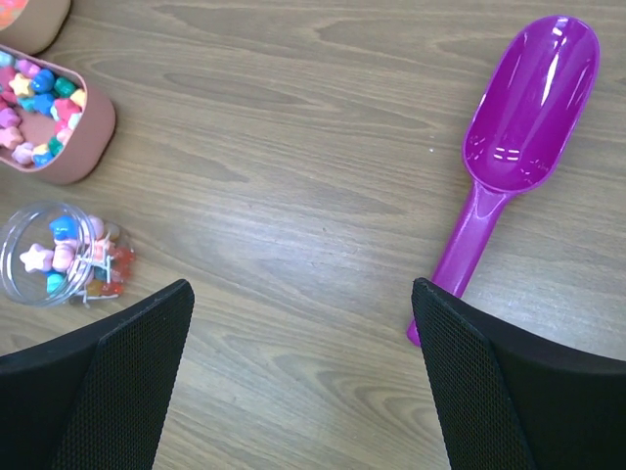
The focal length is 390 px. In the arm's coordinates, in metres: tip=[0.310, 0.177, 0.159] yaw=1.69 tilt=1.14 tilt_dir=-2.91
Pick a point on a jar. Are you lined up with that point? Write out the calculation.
Jar: at (62, 255)
Spot straight below the gripper: (356, 312)
Error right in the picture ≈ -0.237 m
Error up in the picture ≈ 0.050 m
Picture right, in the arm's axes = (cos(yaw), sin(yaw)) = (cos(1.69), sin(1.69)) = (-0.119, 0.993)
Picture up, in the arm's axes = (-sin(yaw), cos(yaw)) = (-0.993, -0.119)
Move = error right * picture right + error up * picture up = -0.237 * (-0.119, 0.993) + 0.050 * (-0.993, -0.119) = (-0.021, -0.241) m
Goal = tip + move = (0.310, 0.177) + (-0.021, -0.241) = (0.289, -0.064) m
Length of the move = sqrt((-0.021)^2 + (-0.241)^2) = 0.242 m
Lined up (within 0.02 m)? 0.242 >= 0.02, so no
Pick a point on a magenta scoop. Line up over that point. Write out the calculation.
Magenta scoop: at (540, 87)
Spot straight below the gripper: (356, 312)
Error right in the picture ≈ 0.131 m
Error up in the picture ≈ 0.132 m
Picture right, in the arm's axes = (cos(yaw), sin(yaw)) = (cos(1.69), sin(1.69)) = (-0.119, 0.993)
Picture up, in the arm's axes = (-sin(yaw), cos(yaw)) = (-0.993, -0.119)
Move = error right * picture right + error up * picture up = 0.131 * (-0.119, 0.993) + 0.132 * (-0.993, -0.119) = (-0.147, 0.114) m
Goal = tip + move = (0.310, 0.177) + (-0.147, 0.114) = (0.163, 0.291) m
Length of the move = sqrt((-0.147)^2 + 0.114^2) = 0.186 m
Lined up to begin with (within 0.02 m)? 0.186 >= 0.02, so no
